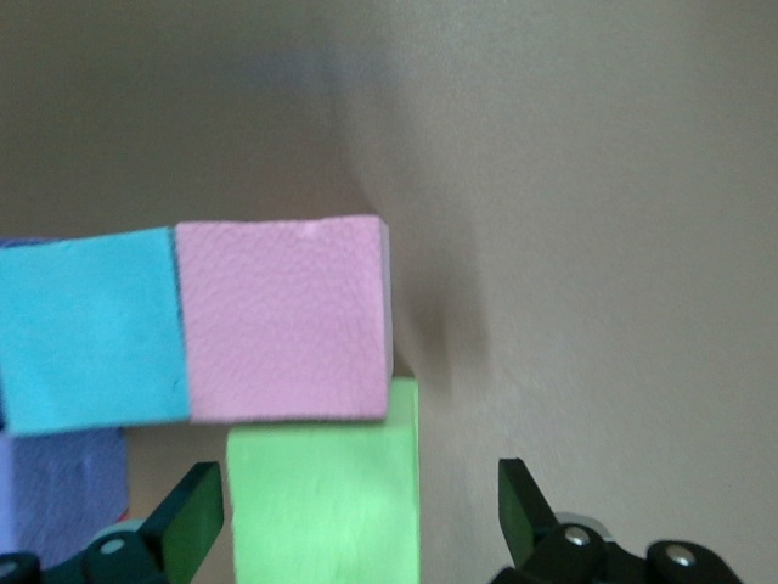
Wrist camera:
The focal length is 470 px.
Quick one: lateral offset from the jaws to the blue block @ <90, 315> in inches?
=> Left by 3.2 inches
